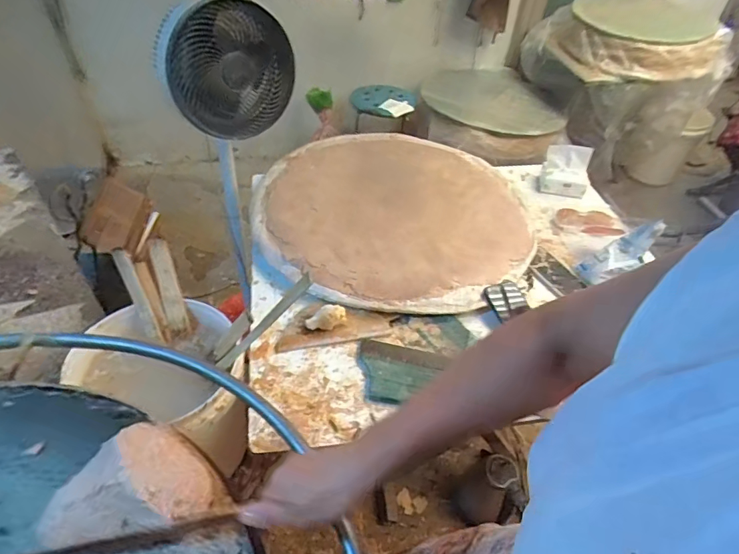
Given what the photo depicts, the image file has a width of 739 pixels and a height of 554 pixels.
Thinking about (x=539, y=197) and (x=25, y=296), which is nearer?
(x=25, y=296)

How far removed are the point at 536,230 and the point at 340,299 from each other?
1.817 feet

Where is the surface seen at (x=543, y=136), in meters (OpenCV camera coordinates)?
(0.775, -0.625, 2.066)

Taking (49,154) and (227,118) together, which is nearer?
(227,118)

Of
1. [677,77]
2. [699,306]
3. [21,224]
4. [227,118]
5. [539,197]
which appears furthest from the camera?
[677,77]

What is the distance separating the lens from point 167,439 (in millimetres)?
494

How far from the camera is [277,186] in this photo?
1.127 meters

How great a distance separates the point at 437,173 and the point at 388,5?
59.26 inches

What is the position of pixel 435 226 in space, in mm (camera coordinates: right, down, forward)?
(152, -117, 1068)

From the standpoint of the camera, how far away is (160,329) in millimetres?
896

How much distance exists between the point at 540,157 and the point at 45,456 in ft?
6.777

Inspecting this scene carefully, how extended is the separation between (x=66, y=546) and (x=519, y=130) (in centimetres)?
203.6

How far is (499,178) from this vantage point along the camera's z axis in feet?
4.060

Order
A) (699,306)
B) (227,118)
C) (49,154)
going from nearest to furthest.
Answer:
(699,306), (227,118), (49,154)

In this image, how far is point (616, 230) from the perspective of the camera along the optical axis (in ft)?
3.570

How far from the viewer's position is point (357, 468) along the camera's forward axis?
40.1cm

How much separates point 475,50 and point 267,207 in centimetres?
200.9

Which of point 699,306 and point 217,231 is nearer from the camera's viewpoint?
point 699,306

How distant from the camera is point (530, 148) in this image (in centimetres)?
206.9

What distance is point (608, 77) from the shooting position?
2.081 m

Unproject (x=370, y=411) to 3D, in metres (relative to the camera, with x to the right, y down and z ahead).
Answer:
(0.001, 0.225, 0.776)

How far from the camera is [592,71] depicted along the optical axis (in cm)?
206.0

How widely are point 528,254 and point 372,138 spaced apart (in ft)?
1.855
